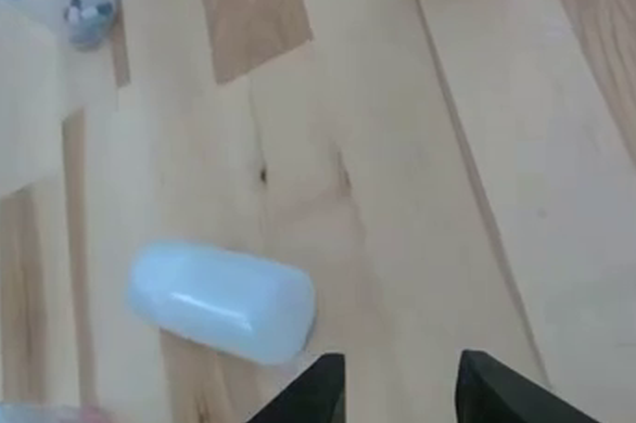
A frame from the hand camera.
The white bottle at (230, 299): how wide?
A) 32 millimeters
B) 62 millimeters
A
The white bottle at (230, 299) — how long is it?
A) 64 millimeters
B) 102 millimeters
C) 40 millimeters
D) 25 millimeters
A
How far does the camera sit from the white bottle at (230, 299)?
A) 34 millimeters
B) 191 millimeters
C) 60 millimeters
D) 108 millimeters
B
